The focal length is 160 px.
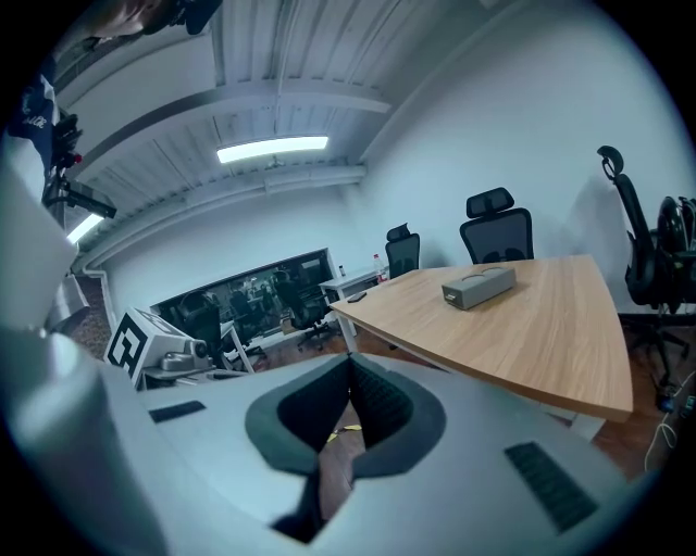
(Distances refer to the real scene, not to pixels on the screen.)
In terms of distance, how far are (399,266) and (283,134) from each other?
2.425 meters

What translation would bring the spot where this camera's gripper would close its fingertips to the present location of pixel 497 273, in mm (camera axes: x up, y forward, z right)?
(63, 327, 502)

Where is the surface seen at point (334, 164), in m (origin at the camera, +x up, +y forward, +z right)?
(2.213, 2.885, -0.266)

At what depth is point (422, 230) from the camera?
2048 mm

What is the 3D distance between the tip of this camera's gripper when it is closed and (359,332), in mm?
2187

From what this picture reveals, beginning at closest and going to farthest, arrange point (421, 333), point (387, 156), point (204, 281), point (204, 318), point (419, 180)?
point (421, 333)
point (204, 318)
point (419, 180)
point (387, 156)
point (204, 281)

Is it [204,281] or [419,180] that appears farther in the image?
[204,281]

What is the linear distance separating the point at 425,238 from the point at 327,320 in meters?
2.068

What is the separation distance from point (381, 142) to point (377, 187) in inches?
27.69

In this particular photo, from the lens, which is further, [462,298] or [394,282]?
[394,282]

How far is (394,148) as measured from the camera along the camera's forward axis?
1900mm

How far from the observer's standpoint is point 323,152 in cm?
254.1

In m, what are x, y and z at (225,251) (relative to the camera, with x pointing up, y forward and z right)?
(0.441, 2.530, -2.184)

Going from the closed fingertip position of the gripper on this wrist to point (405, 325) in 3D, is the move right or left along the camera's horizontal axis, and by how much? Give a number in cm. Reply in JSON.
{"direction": "right", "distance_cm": 18.7}

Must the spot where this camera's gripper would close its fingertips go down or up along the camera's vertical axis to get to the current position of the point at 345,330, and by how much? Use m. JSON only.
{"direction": "down", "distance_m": 0.318}

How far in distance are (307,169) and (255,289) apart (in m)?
2.235

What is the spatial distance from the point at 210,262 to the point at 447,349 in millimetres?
3449

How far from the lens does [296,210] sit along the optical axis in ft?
9.533

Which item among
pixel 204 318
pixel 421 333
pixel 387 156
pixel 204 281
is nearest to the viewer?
pixel 421 333

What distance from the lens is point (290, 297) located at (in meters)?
2.068

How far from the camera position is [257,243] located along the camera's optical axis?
2707mm

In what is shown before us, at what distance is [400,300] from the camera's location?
738 millimetres

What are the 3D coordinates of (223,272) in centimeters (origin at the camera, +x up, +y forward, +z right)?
(7.1, 252.8, -221.9)

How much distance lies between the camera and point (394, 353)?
1505 millimetres

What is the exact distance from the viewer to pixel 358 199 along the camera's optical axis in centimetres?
296.3

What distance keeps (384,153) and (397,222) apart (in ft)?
3.501
